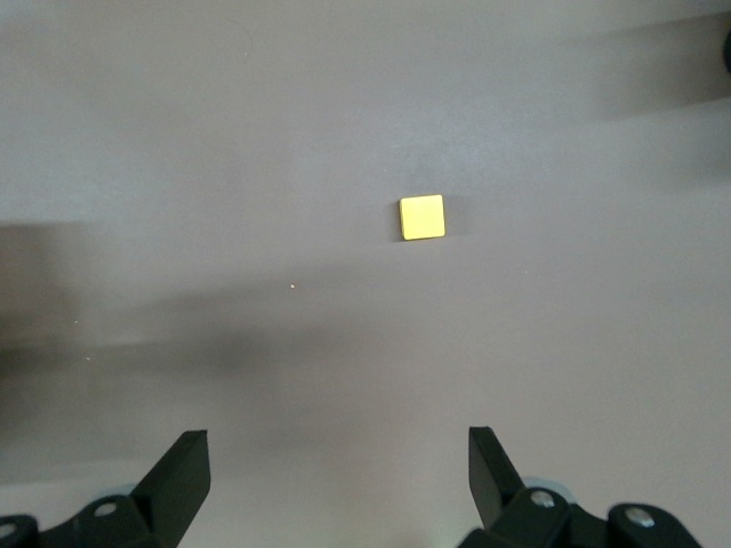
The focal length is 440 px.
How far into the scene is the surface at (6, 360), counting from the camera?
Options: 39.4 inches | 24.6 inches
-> 24.6 inches
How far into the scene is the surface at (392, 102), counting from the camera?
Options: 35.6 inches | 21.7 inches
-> 21.7 inches
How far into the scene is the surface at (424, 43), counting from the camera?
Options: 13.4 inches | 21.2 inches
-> 21.2 inches
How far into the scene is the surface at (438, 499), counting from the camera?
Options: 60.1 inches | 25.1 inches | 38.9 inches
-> 25.1 inches
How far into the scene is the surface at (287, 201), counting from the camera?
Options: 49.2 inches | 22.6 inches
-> 22.6 inches
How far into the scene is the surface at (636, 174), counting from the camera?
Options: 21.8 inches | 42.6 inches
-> 21.8 inches
